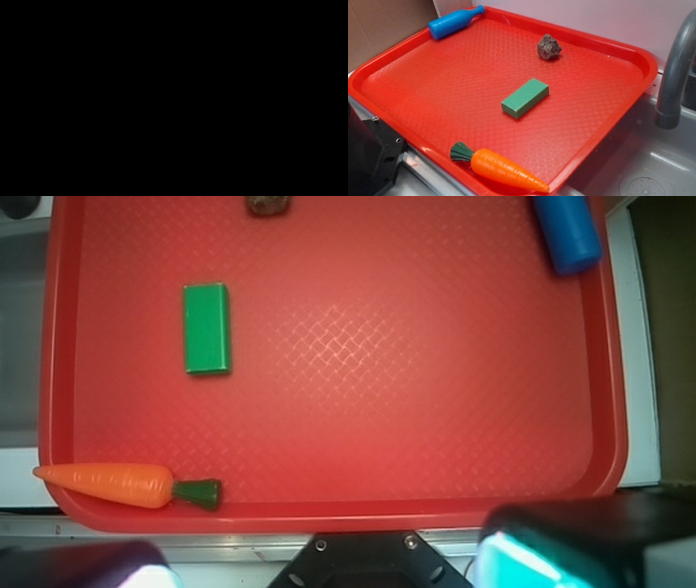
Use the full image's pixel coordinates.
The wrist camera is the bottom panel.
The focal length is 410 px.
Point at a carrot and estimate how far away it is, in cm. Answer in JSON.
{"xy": [119, 483], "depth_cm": 25.3}
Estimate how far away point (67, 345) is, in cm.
27.7
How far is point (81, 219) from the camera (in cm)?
28.8
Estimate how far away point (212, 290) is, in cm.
27.2
